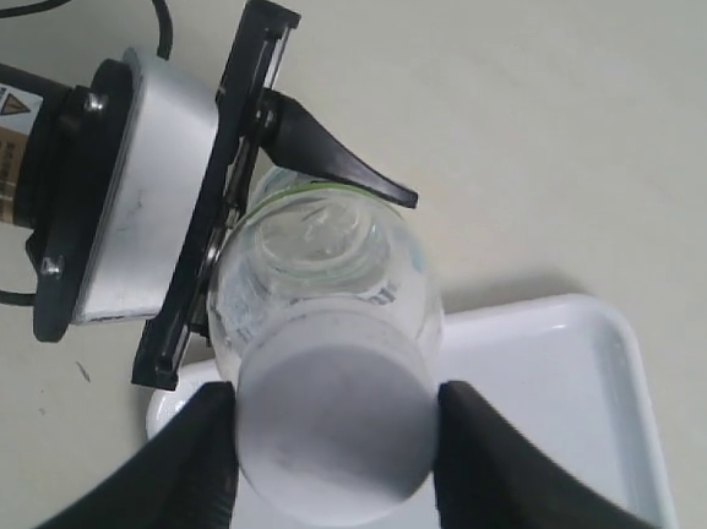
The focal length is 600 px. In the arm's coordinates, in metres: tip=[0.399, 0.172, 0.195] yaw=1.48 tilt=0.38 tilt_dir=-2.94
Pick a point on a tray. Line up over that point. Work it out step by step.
Tray: at (553, 393)
Spot straight below the gripper: (369, 322)
Offset right in the image ≈ 0.099 m
Offset up in the image ≈ -0.034 m
Image right, in the arm's axes = (cos(yaw), sin(yaw)) = (cos(1.48), sin(1.48)) = (0.091, 0.996)
Image up, in the arm's axes = (-sin(yaw), cos(yaw)) = (-0.996, 0.091)
Move = offset right × image right + offset up × image up = 0.099 × (0.091, 0.996) + (-0.034) × (-0.996, 0.091) = (0.043, 0.096) m
Target = tip + move = (0.399, 0.172) + (0.043, 0.096) = (0.442, 0.268) m
Distance to move = √(0.043² + 0.096²) = 0.105 m
Lined up before moving (within 0.02 m)? 0.105 ≥ 0.02, so no
